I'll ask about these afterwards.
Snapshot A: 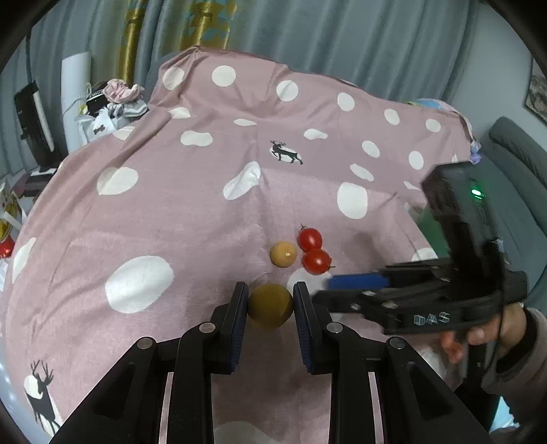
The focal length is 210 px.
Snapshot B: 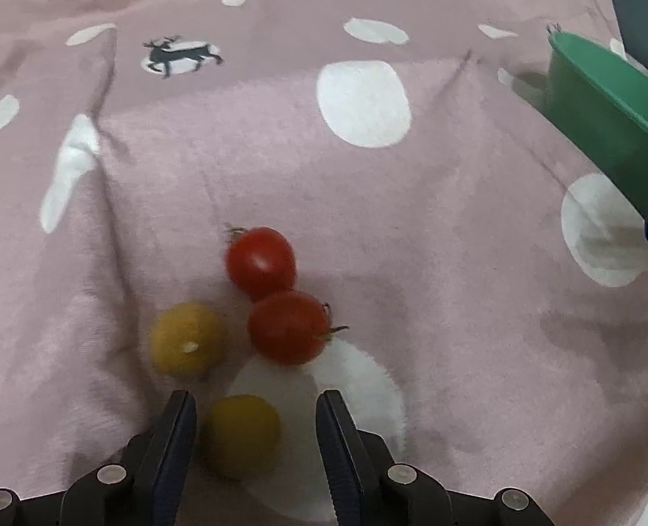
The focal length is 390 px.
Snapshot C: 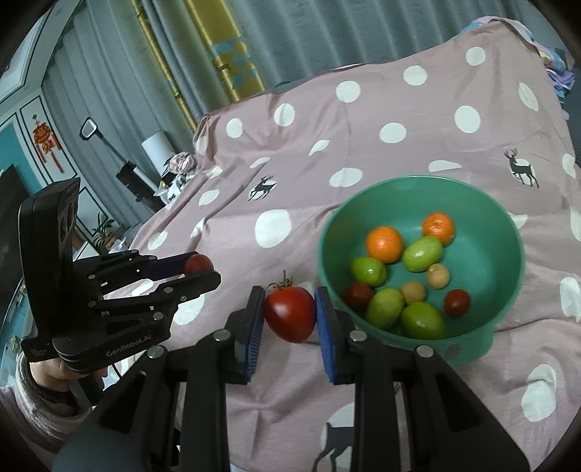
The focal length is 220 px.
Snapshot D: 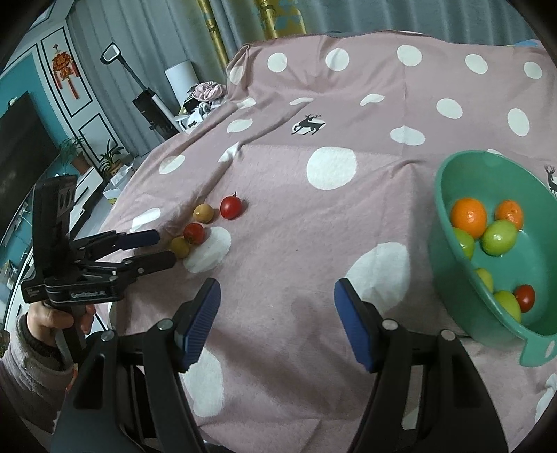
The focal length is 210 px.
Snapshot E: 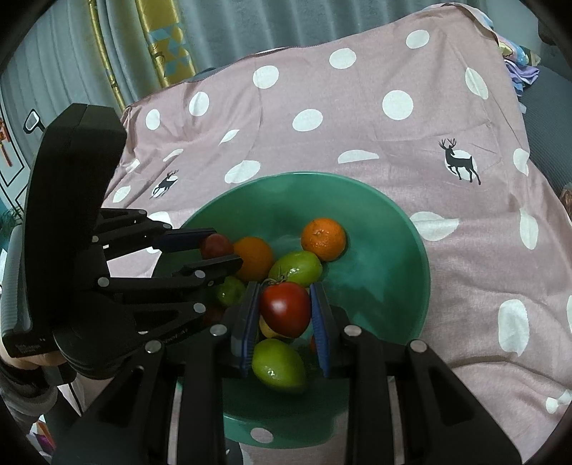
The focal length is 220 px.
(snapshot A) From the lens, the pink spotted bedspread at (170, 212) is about 234 mm away.
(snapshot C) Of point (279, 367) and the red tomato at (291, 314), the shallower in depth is the red tomato at (291, 314).
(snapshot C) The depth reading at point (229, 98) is 995 mm.
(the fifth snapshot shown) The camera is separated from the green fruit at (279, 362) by 133 mm.
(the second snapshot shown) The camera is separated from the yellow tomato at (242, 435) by 103 mm.
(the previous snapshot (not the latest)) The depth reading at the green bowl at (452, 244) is 102 mm.
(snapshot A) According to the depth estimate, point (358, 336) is 71 mm from the camera.
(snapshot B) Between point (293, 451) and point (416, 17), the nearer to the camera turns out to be point (293, 451).
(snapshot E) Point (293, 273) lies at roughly 188 mm from the camera.
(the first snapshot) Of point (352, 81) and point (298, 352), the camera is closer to point (298, 352).
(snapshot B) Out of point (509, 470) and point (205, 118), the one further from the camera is point (205, 118).
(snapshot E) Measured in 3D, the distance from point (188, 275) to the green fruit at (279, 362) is 85 mm.
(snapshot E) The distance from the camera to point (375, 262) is 187 mm.
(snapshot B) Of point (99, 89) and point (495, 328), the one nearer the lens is point (495, 328).
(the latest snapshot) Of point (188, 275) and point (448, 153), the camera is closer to point (188, 275).
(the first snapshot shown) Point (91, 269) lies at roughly 149 mm from the camera.
